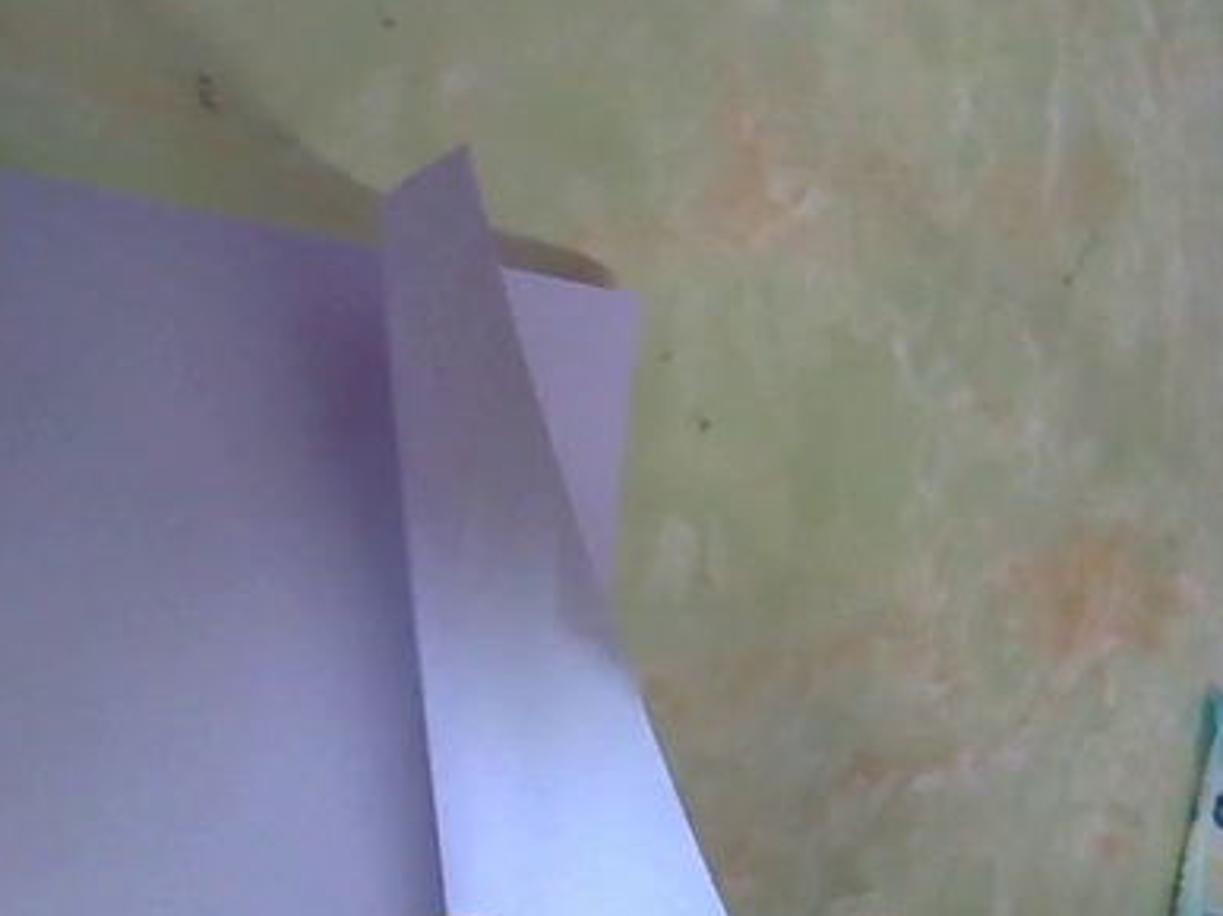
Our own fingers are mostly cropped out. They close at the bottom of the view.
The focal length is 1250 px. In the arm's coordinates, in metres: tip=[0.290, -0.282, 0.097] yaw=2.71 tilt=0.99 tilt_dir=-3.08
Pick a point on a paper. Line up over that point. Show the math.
Paper: pixel (216, 652)
Spot straight below the gripper: (110, 722)
Gap right in the image: about 0.014 m
Gap up in the image: about 0.006 m
Image right, in the arm's axes = (cos(yaw), sin(yaw)) = (cos(2.71), sin(2.71)) = (-0.908, 0.418)
Image up, in the arm's axes = (-sin(yaw), cos(yaw)) = (-0.418, -0.908)
Move = gap right * image right + gap up * image up = 0.014 * (-0.908, 0.418) + 0.006 * (-0.418, -0.908) = (-0.015, 0.000) m
Target = tip + move = (0.290, -0.282) + (-0.015, 0.000) = (0.275, -0.282) m
Distance to move = sqrt((-0.015)^2 + 0.000^2) = 0.015 m
Already lined up (within 0.02 m)? 0.015 < 0.02, so yes
